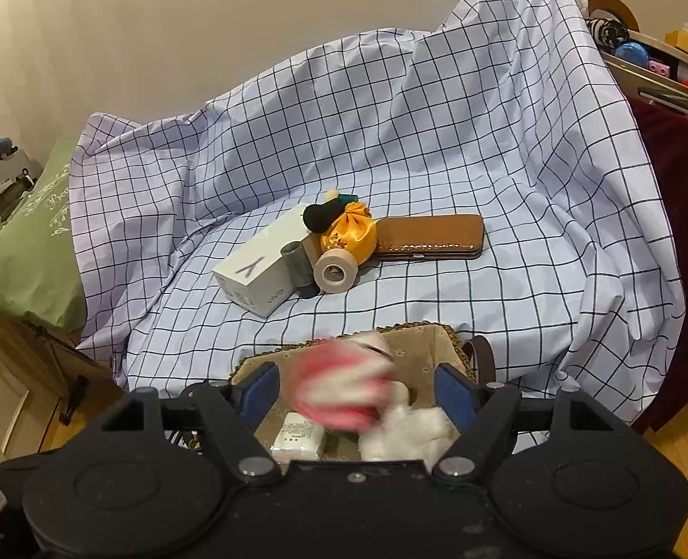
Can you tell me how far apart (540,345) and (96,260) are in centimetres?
64.2

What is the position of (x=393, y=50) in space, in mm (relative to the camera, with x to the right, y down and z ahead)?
(85, -413, 511)

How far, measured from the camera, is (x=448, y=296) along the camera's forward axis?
35.6 cm

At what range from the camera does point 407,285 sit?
37.9 centimetres

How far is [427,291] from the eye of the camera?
363 mm

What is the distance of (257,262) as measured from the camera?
426 mm

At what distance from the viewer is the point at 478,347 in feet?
0.76

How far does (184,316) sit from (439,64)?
23.16 inches

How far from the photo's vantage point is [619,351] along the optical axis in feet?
0.88

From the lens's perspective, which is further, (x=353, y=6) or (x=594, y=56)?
(x=353, y=6)

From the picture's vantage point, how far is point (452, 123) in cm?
53.5

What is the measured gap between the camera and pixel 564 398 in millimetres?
73

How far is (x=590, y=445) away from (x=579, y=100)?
42.4 centimetres

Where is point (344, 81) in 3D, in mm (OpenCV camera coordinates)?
(-2, -365, 558)

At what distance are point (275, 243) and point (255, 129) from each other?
290 mm

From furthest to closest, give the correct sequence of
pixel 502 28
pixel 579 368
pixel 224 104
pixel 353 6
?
pixel 224 104, pixel 353 6, pixel 502 28, pixel 579 368

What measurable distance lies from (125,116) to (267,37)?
0.39 meters

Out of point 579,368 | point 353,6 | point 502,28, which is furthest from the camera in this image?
point 353,6

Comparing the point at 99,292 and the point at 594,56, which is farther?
the point at 99,292

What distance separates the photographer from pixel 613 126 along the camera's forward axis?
257 millimetres

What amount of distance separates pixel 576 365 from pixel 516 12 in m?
0.59

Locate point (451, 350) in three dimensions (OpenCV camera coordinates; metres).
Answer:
(0.093, 0.061, 0.284)

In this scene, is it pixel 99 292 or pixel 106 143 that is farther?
pixel 106 143
